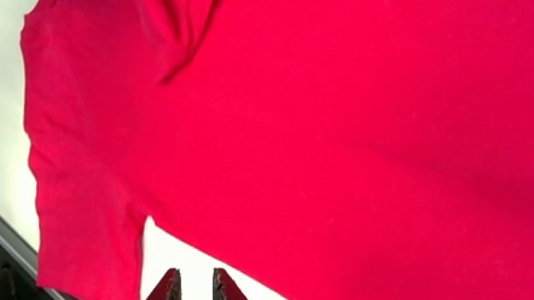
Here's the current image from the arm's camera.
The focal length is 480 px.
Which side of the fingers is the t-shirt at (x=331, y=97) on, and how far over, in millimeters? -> right by 91 millimeters
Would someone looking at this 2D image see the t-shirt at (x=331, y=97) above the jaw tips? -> yes
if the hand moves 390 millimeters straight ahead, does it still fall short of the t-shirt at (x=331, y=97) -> no
